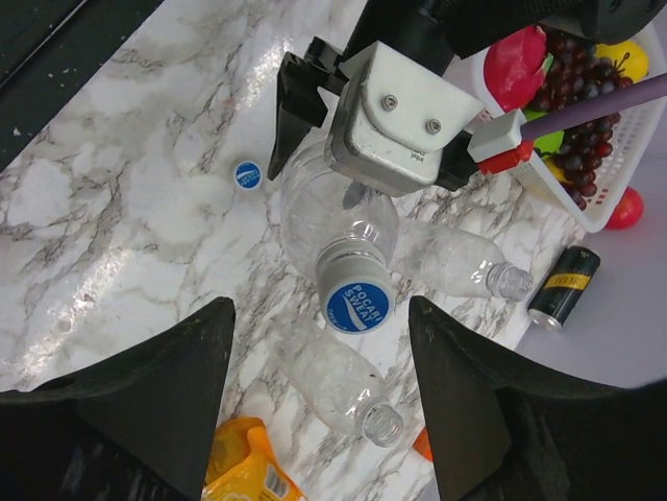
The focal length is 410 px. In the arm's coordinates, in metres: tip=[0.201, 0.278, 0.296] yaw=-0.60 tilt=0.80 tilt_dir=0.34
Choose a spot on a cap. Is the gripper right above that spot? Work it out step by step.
Cap: pixel (355, 289)
Spot straight below the gripper: (172, 209)
Gap right in the image ≈ 0.016 m
Gap up in the image ≈ 0.004 m
Image right, in the arm's axes = (cos(yaw), sin(yaw)) = (cos(-0.60), sin(-0.60)) = (0.825, -0.565)
Image up, in the arm's axes = (-sin(yaw), cos(yaw)) = (0.565, 0.825)
Move = gap right * image right + gap up * image up = 0.016 * (0.825, -0.565) + 0.004 * (0.565, 0.825) = (0.015, -0.006) m
Goal = tip + move = (0.201, 0.278) + (0.015, -0.006) = (0.216, 0.272) m
Distance to move = sqrt(0.015^2 + (-0.006)^2) = 0.016 m
Lined up (within 0.02 m)? 0.016 < 0.02, so yes
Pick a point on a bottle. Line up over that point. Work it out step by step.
Bottle: pixel (341, 386)
Spot straight below the gripper: (172, 209)
Gap right in the image ≈ 0.086 m
Gap up in the image ≈ -0.130 m
Image right, in the arm's axes = (cos(yaw), sin(yaw)) = (cos(-0.60), sin(-0.60)) = (0.825, -0.565)
Image up, in the arm's axes = (-sin(yaw), cos(yaw)) = (0.565, 0.825)
Move = gap right * image right + gap up * image up = 0.086 * (0.825, -0.565) + (-0.130) * (0.565, 0.825) = (-0.003, -0.156) m
Goal = tip + move = (0.201, 0.278) + (-0.003, -0.156) = (0.198, 0.122) m
Distance to move = sqrt((-0.003)^2 + (-0.156)^2) = 0.156 m
Lined up before moving (within 0.02 m)? 0.156 >= 0.02, so no
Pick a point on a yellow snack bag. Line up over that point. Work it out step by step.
Yellow snack bag: pixel (244, 472)
Spot straight below the gripper: (172, 209)
Gap right in the image ≈ 0.026 m
Gap up in the image ≈ -0.252 m
Image right, in the arm's axes = (cos(yaw), sin(yaw)) = (cos(-0.60), sin(-0.60)) = (0.825, -0.565)
Image up, in the arm's axes = (-sin(yaw), cos(yaw)) = (0.565, 0.825)
Move = gap right * image right + gap up * image up = 0.026 * (0.825, -0.565) + (-0.252) * (0.565, 0.825) = (-0.121, -0.223) m
Goal = tip + move = (0.201, 0.278) + (-0.121, -0.223) = (0.080, 0.055) m
Distance to move = sqrt((-0.121)^2 + (-0.223)^2) = 0.254 m
Lined up before moving (within 0.02 m)? 0.254 >= 0.02, so no
